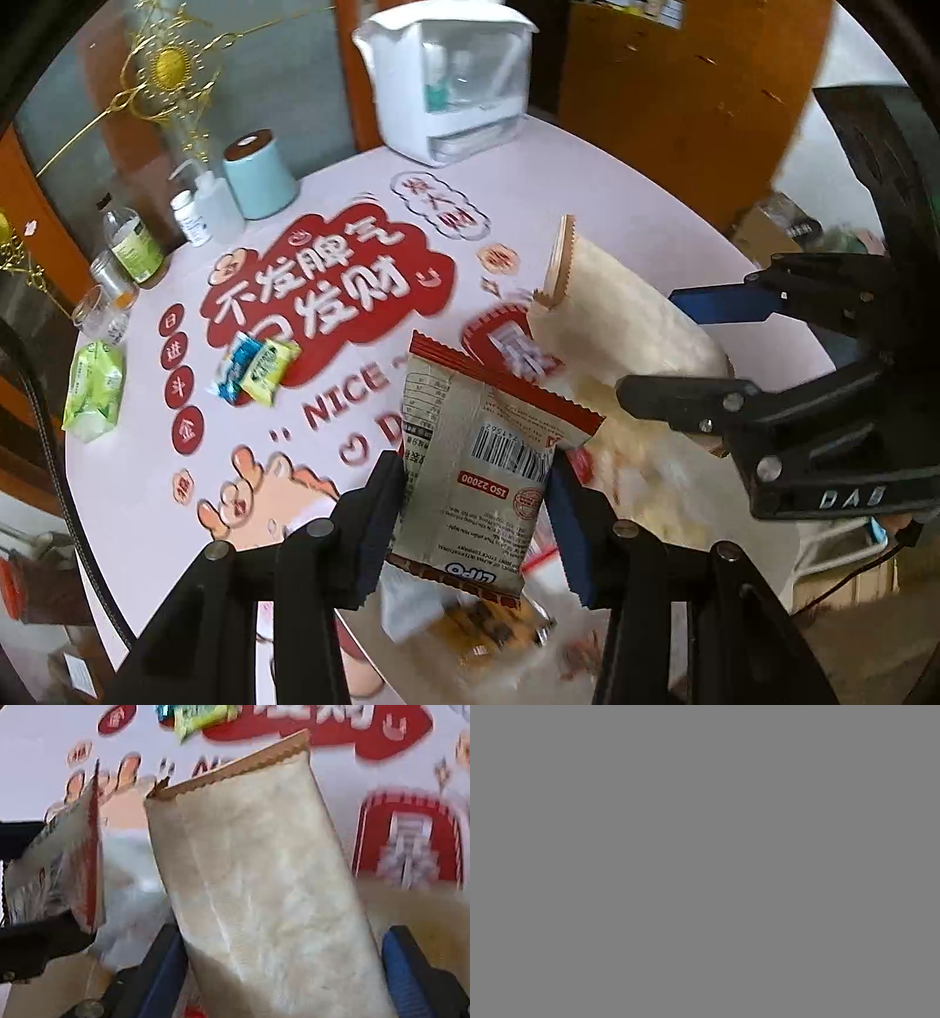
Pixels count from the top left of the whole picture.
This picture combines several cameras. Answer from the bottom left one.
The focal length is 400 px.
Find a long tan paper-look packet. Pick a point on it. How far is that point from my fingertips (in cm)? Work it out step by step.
Where the fingertips would meet: pixel (287, 937), depth ≈ 12.9 cm
Long tan paper-look packet: pixel (277, 921), depth ≈ 10.9 cm
Forward = object depth − fingertip depth = 10.9 − 12.9 = -2.0 cm
Right of the fingertips ≈ -0.3 cm
Down from the fingertips ≈ -1.1 cm
Total distance = √(forward² + right² + down²) = √((-2.0)² + (-0.3)² + (-1.1)²) = 2.3 cm
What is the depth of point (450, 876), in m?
0.312
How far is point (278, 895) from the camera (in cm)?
11.1
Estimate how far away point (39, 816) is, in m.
0.411
